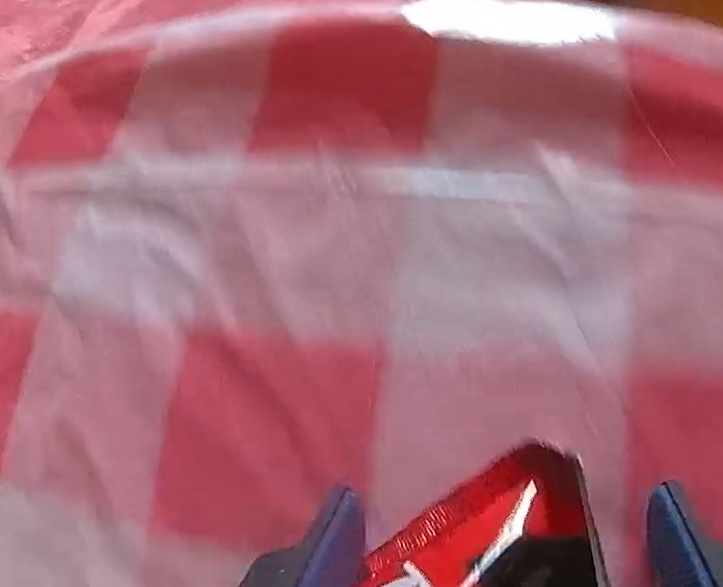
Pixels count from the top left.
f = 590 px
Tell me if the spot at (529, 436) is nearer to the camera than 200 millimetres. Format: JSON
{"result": true}

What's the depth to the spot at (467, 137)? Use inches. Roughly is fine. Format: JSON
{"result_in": 7}

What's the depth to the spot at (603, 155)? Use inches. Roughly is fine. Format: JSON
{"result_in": 6}

